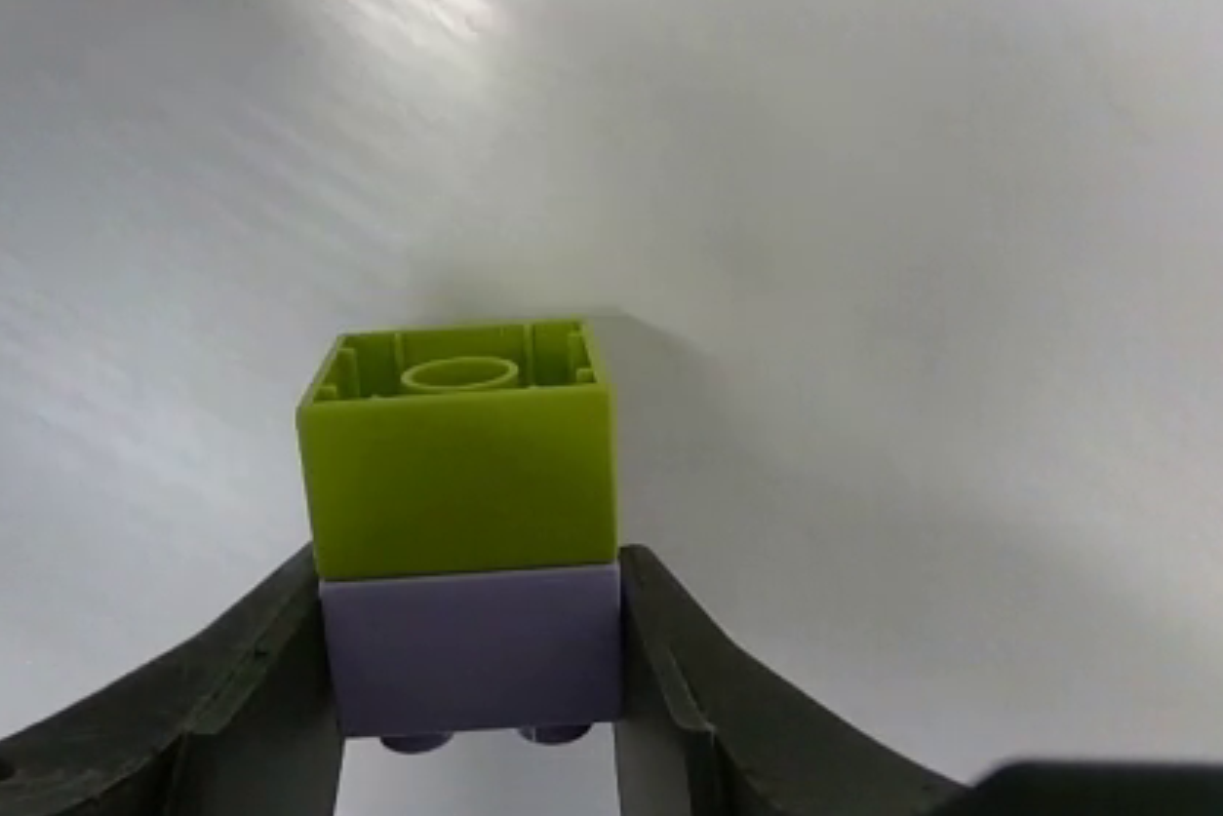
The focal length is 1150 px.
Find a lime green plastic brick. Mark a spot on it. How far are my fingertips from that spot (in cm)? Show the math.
Where the fingertips would meet: pixel (481, 569), depth: about 14.9 cm
Lime green plastic brick: pixel (452, 443), depth: about 11.4 cm
Ahead = object depth - fingertip depth = 11.4 - 14.9 = -3.5 cm
Right of the fingertips: about -0.2 cm
Down from the fingertips: about -1.7 cm
Total distance = sqrt(ahead^2 + right^2 + down^2) = sqrt((-3.5)^2 + (-0.2)^2 + (-1.7)^2) = 3.9 cm
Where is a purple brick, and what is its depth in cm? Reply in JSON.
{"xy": [478, 650], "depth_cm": 12.2}
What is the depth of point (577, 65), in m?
0.15
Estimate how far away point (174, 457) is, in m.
0.17
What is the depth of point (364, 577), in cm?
11.9
